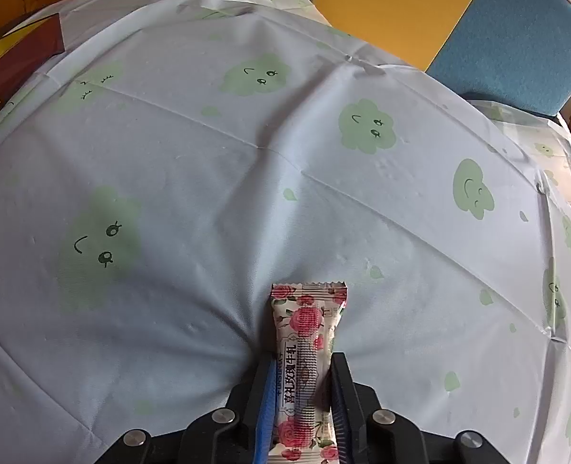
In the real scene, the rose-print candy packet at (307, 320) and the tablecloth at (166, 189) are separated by 96 millimetres, point to point.
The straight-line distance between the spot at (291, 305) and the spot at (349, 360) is 38 millimetres.
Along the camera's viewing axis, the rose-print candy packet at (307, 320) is 115 millimetres out.
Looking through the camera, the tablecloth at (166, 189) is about 143 millimetres away.
